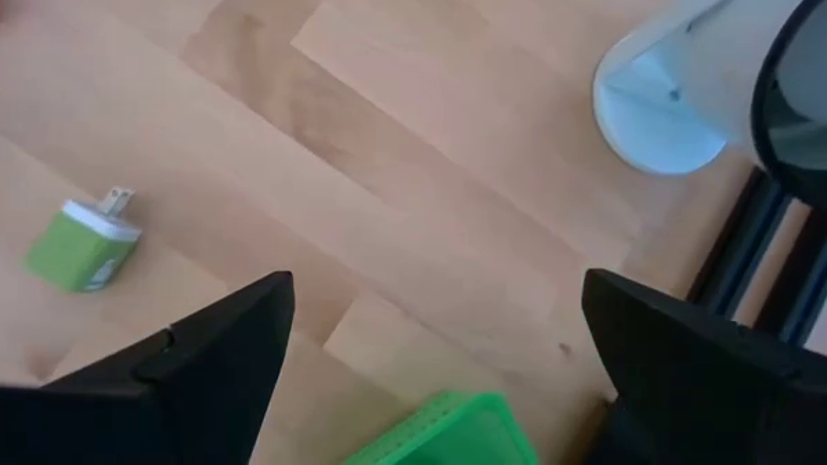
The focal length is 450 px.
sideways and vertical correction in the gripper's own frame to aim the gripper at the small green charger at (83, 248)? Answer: It's 17.0 cm to the left and 3.8 cm down.
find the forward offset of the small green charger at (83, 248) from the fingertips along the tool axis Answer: Estimated 10.7 cm.
